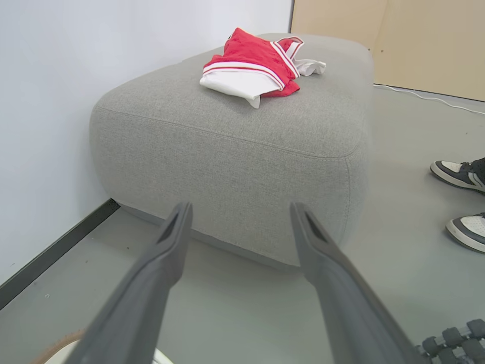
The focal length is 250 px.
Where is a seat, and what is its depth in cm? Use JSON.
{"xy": [236, 146], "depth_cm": 37.9}
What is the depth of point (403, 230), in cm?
69.9
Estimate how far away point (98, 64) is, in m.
0.526
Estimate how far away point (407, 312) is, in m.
0.510
